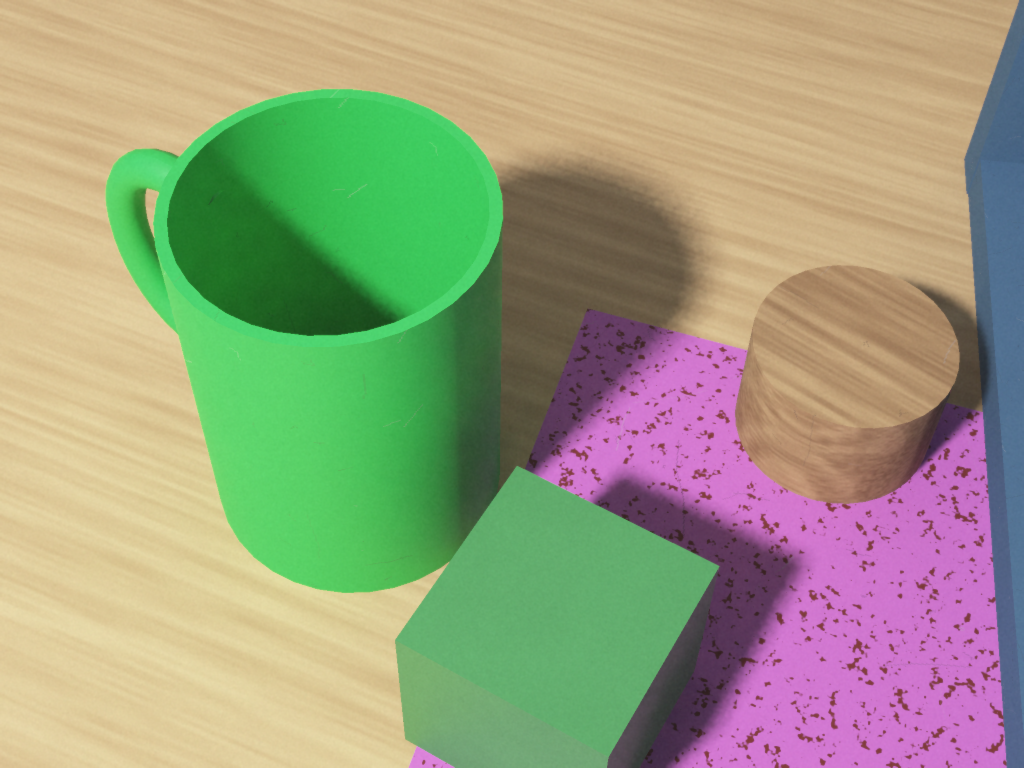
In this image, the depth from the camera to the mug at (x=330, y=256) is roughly 41.7 cm.
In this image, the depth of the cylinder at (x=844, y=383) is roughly 41.0 cm.
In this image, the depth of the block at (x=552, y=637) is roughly 34.6 cm.
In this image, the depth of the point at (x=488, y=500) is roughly 42.0 cm.
